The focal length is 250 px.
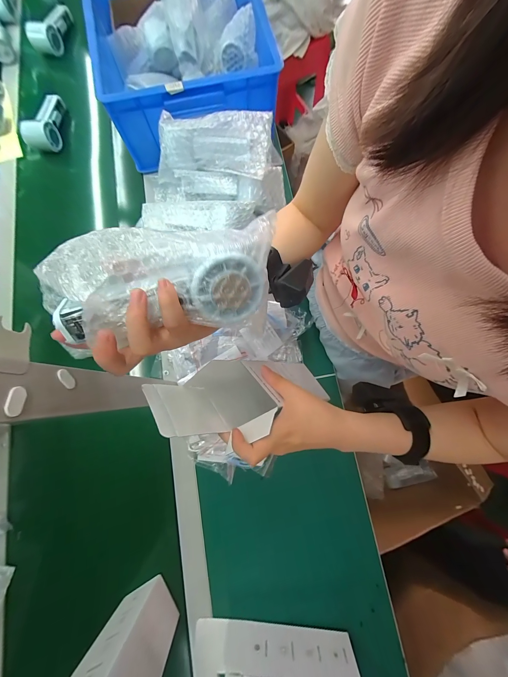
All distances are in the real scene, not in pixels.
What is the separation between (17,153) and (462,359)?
100.4cm

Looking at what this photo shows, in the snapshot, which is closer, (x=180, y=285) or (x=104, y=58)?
(x=180, y=285)

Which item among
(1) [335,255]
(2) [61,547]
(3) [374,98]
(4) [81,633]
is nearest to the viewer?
(3) [374,98]

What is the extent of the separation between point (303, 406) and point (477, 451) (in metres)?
0.20

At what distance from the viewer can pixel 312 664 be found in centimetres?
36.8

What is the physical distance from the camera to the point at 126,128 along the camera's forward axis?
0.50 m

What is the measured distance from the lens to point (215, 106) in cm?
49.3

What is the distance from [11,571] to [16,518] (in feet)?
0.33

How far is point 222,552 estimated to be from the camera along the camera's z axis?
1.575 ft

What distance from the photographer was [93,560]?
499 mm

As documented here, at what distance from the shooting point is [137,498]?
1.986 feet

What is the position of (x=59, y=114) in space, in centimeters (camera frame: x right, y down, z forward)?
(-47.5, -54.8, 61.8)

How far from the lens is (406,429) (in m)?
0.28

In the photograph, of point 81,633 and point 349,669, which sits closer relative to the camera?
point 349,669

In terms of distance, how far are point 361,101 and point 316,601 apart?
655mm

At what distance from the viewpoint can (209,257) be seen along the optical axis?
0.581 ft

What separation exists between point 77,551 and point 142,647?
0.796ft

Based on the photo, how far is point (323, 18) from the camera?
0.95 metres

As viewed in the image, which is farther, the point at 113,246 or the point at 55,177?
the point at 55,177

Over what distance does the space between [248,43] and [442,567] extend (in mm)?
1417

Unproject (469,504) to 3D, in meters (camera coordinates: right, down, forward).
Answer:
(0.703, 0.542, 0.825)

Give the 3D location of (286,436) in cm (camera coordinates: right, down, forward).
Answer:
(3.1, 9.6, 24.6)

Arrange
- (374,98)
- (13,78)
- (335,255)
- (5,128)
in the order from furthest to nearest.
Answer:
(13,78) → (5,128) → (335,255) → (374,98)
